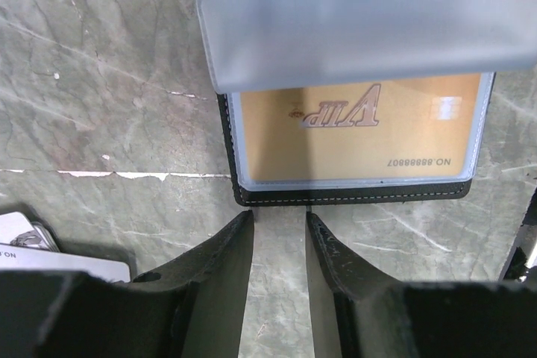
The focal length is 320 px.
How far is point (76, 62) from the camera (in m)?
0.124
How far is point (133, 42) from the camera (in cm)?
12.0
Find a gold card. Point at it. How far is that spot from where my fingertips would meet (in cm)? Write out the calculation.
Where the fingertips would meet: pixel (279, 218), depth ≈ 14.9 cm
Gold card: pixel (386, 128), depth ≈ 12.1 cm
Forward = object depth - fingertip depth = 12.1 - 14.9 = -2.8 cm
Right of the fingertips ≈ 4.2 cm
Down from the fingertips ≈ -3.7 cm
Total distance = √(forward² + right² + down²) = √((-2.8)² + 4.2² + (-3.7)²) = 6.3 cm
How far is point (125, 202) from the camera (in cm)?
15.3
